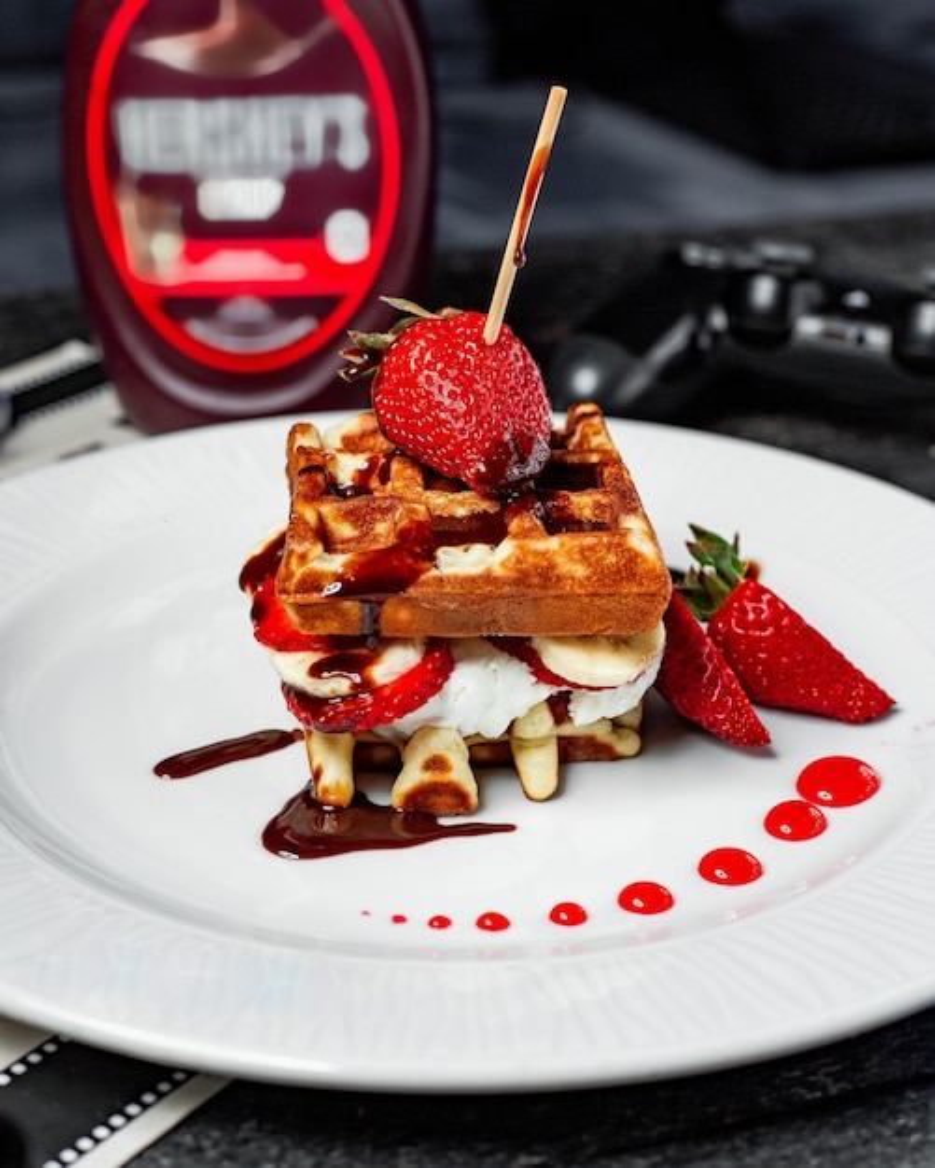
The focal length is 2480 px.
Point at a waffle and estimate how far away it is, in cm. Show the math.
Position in the image: (467, 542)
Edge pixels: (288, 530), (661, 556)
Size in pixels = √((661 − 288)² + (556 − 530)²) = 374 px
True size ≈ 8.7 cm
Depth = focal length × true size ÷ size in pixels = 2480 × 8.7 ÷ 374 = 57.7 cm
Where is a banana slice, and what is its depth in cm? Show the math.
Position in the image: (601, 657)
Edge pixels: (542, 659), (661, 653)
Size in pixels = √((661 − 542)² + (659 − 653)²) = 119 px
True size ≈ 2.8 cm
Depth = focal length × true size ÷ size in pixels = 2480 × 2.8 ÷ 119 = 58.4 cm
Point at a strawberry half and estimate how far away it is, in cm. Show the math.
Position in the image: (775, 640)
Edge pixels: (689, 549), (868, 721)
Size in pixels = √((868 − 689)² + (721 − 549)²) = 248 px
True size ≈ 6.1 cm
Depth = focal length × true size ÷ size in pixels = 2480 × 6.1 ÷ 248 = 61.0 cm
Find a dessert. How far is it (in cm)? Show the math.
Position in the image: (458, 614)
Edge pixels: (252, 607), (659, 618)
Size in pixels = √((659 − 252)² + (618 − 607)²) = 407 px
True size ≈ 9.5 cm
Depth = focal length × true size ÷ size in pixels = 2480 × 9.5 ÷ 407 = 57.9 cm
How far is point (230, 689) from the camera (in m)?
0.634
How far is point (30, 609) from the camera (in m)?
0.659
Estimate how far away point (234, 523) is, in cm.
71.0
